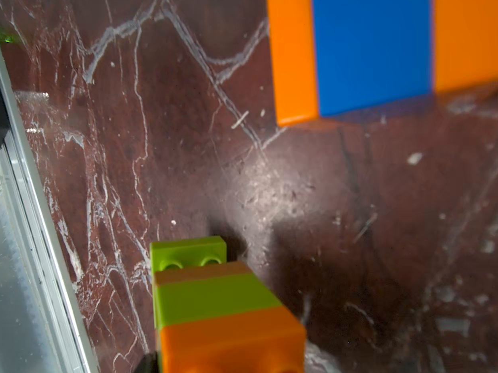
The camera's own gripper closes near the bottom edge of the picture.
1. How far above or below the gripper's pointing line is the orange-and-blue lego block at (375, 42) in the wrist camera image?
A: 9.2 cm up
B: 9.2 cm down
A
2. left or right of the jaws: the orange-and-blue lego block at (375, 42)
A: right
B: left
A
